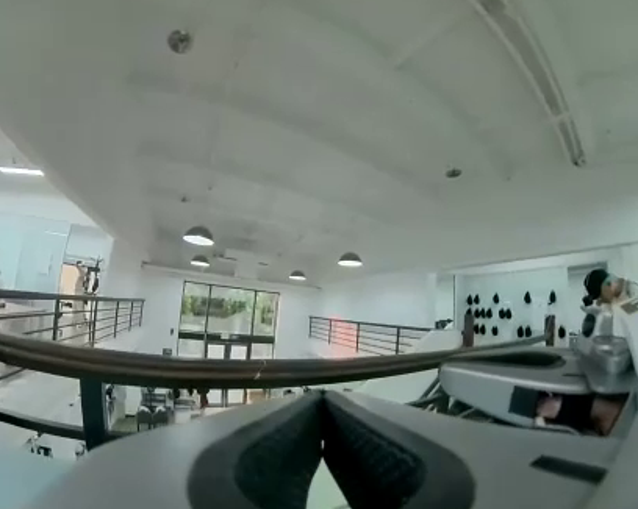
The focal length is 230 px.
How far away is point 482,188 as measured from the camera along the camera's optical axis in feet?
12.115

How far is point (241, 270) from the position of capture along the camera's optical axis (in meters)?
6.549

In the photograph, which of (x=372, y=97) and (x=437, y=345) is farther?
(x=437, y=345)

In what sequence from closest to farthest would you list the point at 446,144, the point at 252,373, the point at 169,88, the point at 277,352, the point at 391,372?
the point at 252,373
the point at 391,372
the point at 169,88
the point at 446,144
the point at 277,352

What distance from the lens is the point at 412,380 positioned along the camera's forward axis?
2.868m

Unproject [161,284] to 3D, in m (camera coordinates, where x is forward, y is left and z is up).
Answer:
(5.932, 4.472, -0.802)

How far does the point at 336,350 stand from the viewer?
20.271ft

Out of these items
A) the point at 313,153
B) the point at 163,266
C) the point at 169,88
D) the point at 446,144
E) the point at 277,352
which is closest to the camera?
the point at 169,88

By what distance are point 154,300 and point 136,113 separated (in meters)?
4.966

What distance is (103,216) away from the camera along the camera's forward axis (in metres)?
2.958

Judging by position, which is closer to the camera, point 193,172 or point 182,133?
point 182,133

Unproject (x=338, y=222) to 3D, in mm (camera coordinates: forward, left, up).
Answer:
(5664, -470, 777)

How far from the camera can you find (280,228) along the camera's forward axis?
19.800 feet

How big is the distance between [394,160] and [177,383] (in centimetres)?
388.8

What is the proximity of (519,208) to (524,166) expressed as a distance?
2.263 feet

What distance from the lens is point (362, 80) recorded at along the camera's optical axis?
2.309 metres

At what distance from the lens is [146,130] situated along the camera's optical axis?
2934mm

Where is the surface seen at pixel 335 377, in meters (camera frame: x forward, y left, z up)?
(0.688, -0.053, -0.390)

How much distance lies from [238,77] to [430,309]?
193.36 inches

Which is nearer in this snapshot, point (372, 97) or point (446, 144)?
point (372, 97)

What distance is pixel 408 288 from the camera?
4934 millimetres

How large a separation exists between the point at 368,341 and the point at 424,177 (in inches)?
154.42

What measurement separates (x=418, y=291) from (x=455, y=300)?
1.307 metres
